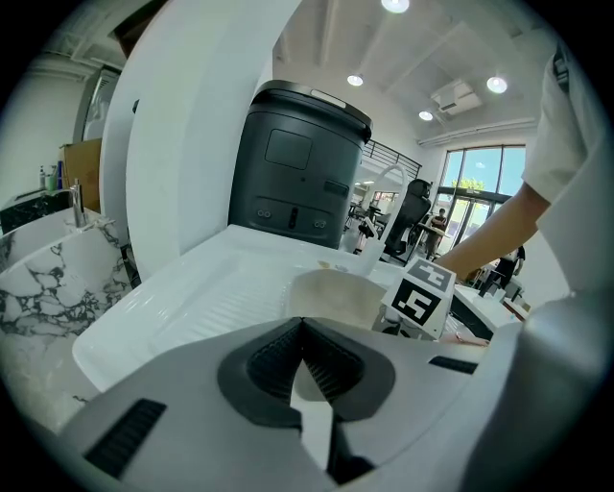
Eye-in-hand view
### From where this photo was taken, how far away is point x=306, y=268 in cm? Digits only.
37.7

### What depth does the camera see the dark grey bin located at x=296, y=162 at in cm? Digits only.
47.7

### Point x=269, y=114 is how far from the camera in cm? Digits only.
39.3

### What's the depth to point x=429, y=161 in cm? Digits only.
453.3

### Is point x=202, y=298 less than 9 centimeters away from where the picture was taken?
No

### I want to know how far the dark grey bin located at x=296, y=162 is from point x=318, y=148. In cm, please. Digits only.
9.7

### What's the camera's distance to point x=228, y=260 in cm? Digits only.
32.0

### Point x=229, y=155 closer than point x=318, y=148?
Yes

